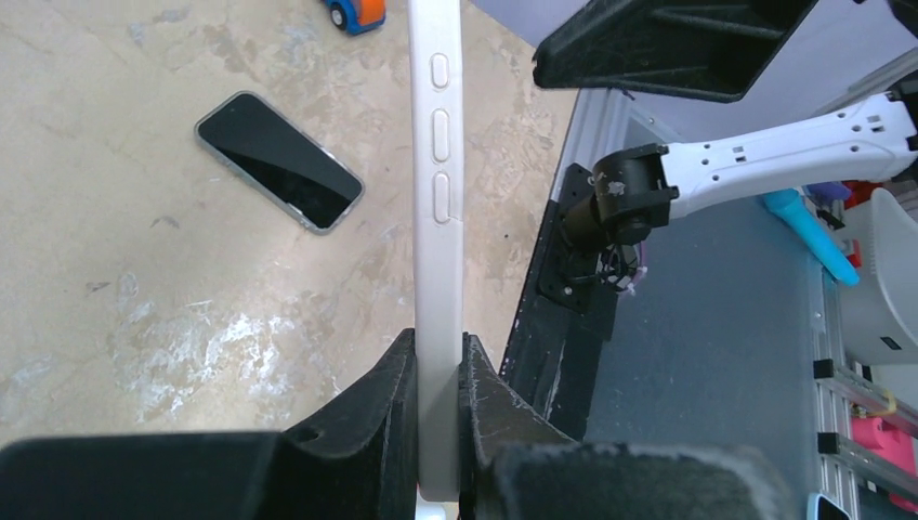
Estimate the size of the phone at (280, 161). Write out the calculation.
Physical span ≈ 15.1 cm
Endpoints: (215, 109), (345, 214)
Span in the image = √((345 - 215)² + (214 - 109)²) = 167 px
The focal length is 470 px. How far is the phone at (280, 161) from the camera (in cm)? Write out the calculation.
Depth = focal length · physical span / span in the image = 470 · 15.1 / 167 = 42.5 cm
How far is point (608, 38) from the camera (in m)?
0.14
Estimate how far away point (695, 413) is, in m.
0.58
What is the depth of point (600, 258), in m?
0.57
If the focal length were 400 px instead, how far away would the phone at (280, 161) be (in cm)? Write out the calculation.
Depth = focal length · physical span / span in the image = 400 · 15.1 / 167 = 36.2 cm
